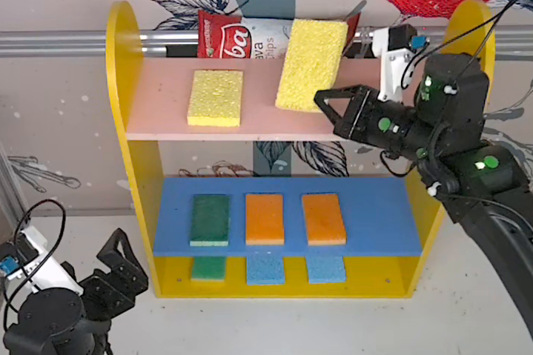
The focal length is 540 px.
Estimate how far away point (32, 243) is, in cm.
56.9
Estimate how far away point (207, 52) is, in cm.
90.1
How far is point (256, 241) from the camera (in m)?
0.979
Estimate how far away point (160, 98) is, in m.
0.833
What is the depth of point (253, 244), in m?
0.987
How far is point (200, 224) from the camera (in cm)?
99.2
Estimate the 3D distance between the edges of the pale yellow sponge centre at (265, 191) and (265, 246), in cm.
12.3
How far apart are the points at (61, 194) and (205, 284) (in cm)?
41.3
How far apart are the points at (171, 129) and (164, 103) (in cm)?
8.0
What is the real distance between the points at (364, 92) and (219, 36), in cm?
34.4
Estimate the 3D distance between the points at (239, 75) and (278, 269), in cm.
40.6
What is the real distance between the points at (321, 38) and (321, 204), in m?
0.367
